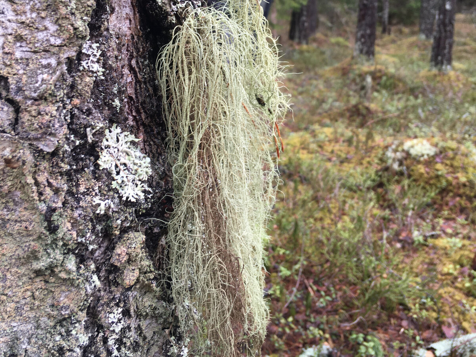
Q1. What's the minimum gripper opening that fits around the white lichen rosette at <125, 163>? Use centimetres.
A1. about 3.1 cm

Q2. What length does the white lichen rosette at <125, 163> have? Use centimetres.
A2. about 5.2 cm

